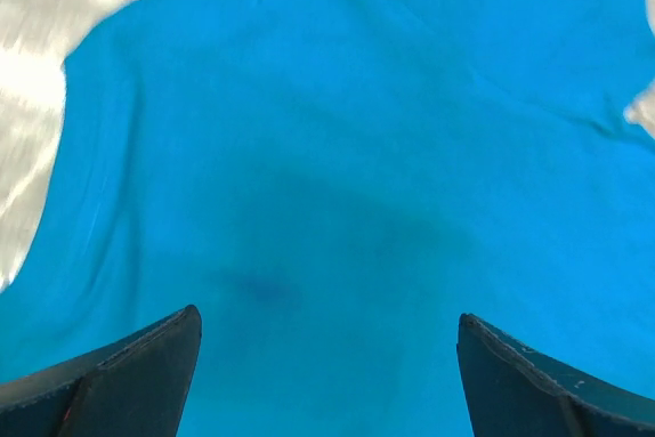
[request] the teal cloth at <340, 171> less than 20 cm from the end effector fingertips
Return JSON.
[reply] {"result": true}
